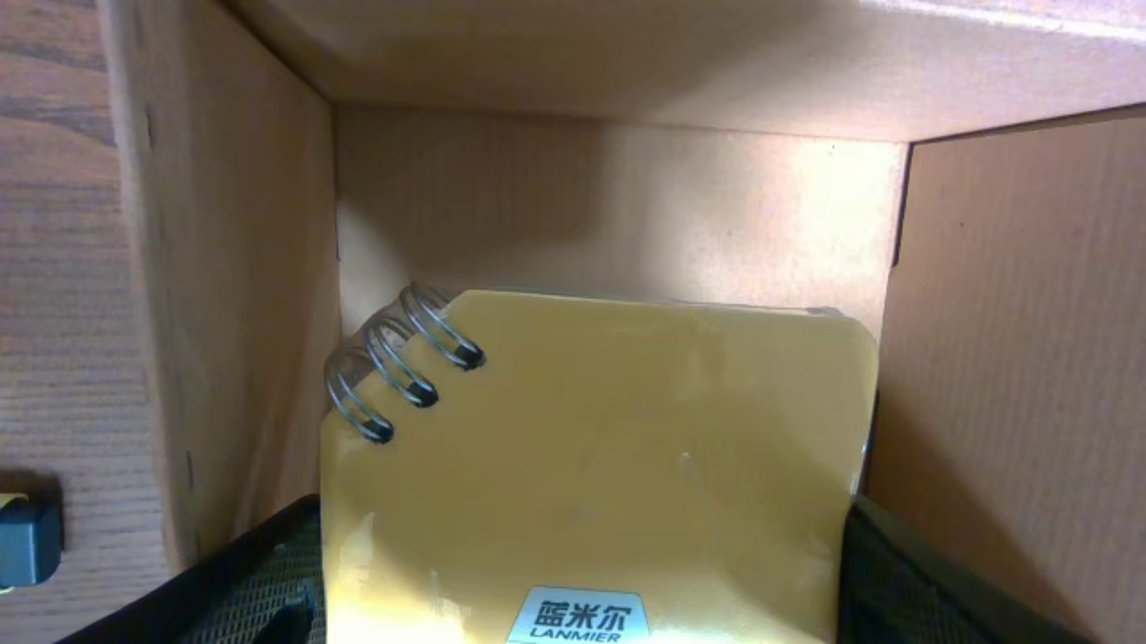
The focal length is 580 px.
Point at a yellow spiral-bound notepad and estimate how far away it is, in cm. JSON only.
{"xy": [602, 501], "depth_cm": 8.2}
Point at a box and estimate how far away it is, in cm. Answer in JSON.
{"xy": [631, 149], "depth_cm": 17.7}
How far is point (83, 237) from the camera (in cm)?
14.9
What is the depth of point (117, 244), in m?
0.15
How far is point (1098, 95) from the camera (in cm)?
12.5
